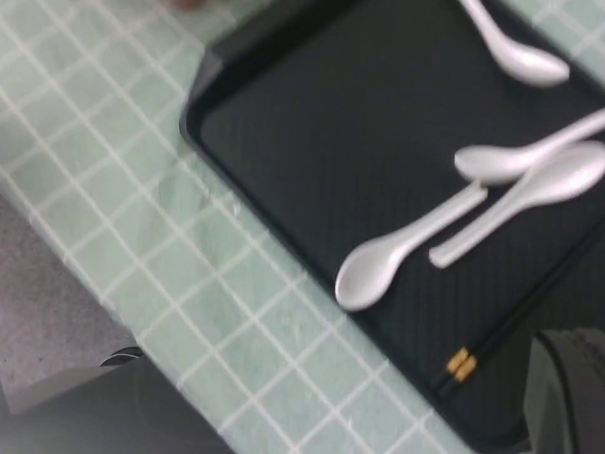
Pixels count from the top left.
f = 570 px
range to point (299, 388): 0.44 m
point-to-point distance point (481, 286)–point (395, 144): 0.14 m
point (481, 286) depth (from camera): 0.44 m
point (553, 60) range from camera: 0.47 m
